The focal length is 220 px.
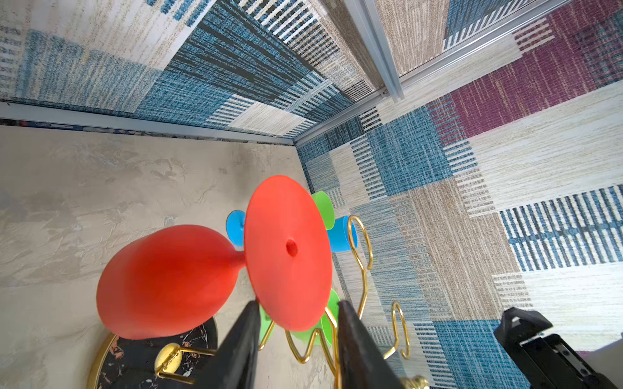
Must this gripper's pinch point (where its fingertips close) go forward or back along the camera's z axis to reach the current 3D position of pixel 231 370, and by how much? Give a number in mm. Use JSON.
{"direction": "back", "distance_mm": 37}

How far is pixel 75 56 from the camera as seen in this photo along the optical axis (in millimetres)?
258

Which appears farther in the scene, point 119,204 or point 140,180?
point 140,180

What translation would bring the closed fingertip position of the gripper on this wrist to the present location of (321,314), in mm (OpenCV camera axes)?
(13, 13, 23)

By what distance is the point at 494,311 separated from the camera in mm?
621

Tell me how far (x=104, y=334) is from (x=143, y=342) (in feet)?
0.145

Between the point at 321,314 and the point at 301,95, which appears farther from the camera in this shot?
the point at 301,95

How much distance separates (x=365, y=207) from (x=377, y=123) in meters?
0.273

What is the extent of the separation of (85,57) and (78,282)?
25.4 cm

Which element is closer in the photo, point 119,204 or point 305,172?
point 119,204

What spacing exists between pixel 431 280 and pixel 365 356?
779 millimetres

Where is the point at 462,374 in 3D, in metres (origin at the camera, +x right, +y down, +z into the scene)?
(0.511, 0.546, 0.682)

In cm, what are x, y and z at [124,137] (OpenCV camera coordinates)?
(-28.1, -7.6, 35.2)

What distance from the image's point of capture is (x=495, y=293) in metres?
0.614

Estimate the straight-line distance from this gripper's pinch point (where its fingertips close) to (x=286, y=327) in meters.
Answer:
0.009

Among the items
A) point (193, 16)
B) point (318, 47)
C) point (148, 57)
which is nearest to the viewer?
point (193, 16)

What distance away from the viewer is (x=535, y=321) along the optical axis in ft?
0.954

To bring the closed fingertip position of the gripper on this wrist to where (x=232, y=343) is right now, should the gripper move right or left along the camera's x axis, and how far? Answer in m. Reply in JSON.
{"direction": "left", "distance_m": 0.019}

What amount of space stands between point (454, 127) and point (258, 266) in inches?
28.74

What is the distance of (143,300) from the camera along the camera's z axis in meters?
0.142

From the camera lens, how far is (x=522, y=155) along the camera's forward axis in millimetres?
555

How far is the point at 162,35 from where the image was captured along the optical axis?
0.275 m

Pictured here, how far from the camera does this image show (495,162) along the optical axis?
58.3 cm

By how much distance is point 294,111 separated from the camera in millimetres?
637

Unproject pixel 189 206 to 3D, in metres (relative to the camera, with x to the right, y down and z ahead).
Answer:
(-0.203, 0.033, 0.406)

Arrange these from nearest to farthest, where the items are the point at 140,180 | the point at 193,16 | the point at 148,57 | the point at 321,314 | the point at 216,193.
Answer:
the point at 321,314
the point at 193,16
the point at 148,57
the point at 140,180
the point at 216,193

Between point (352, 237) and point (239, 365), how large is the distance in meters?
0.542
